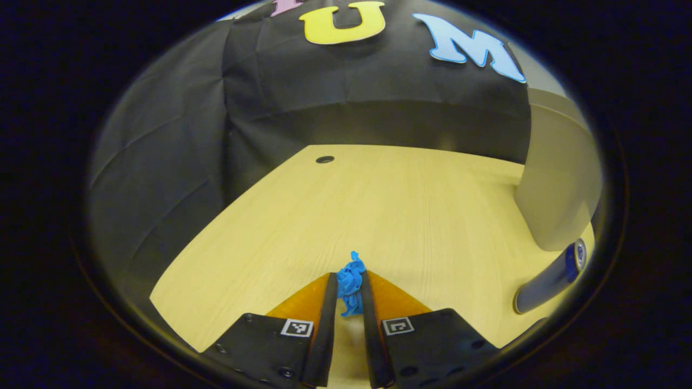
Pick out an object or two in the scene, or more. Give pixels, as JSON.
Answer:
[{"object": "wooden desktop", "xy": [378, 205]}, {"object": "pop can", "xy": [552, 278]}, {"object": "blue crumpled paper", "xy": [352, 281]}]

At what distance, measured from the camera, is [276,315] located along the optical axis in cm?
6.0
